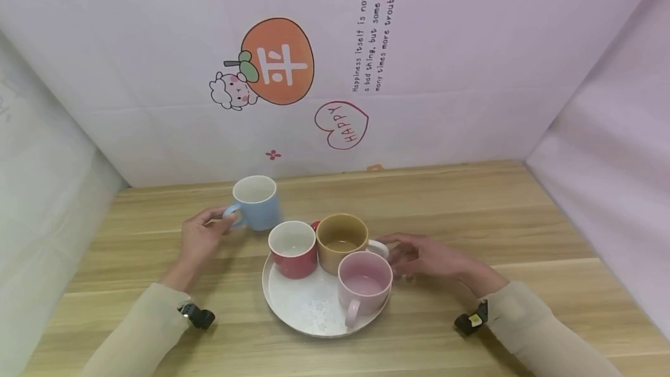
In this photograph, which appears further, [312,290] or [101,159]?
[101,159]

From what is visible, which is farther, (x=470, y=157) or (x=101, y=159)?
(x=470, y=157)

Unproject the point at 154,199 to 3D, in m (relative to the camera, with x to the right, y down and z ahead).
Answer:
(-0.452, 0.030, 0.716)

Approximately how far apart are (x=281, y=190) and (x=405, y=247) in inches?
12.58

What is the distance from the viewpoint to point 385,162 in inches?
30.06

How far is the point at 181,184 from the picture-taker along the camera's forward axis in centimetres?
75.3

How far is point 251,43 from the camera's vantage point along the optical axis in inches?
19.61

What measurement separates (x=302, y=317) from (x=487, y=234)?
1.342ft

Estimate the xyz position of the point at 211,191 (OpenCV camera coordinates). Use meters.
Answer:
(-0.314, 0.009, 0.744)

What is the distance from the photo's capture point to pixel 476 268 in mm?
460

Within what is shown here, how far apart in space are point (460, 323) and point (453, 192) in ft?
1.08

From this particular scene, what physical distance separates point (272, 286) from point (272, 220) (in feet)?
0.47

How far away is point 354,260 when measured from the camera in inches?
18.66

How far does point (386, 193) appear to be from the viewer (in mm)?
704

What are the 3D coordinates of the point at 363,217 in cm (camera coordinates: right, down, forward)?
(6.1, 7.1, 66.2)

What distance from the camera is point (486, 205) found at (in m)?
0.68

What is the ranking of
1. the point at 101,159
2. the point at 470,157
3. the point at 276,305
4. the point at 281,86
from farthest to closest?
the point at 470,157 > the point at 101,159 > the point at 281,86 > the point at 276,305

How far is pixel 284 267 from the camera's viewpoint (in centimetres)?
52.3

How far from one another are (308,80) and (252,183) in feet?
0.76

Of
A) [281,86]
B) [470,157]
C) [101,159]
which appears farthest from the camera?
[470,157]

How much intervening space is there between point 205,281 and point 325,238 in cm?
24.7

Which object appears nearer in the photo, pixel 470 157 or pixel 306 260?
pixel 306 260

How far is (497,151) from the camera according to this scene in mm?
771
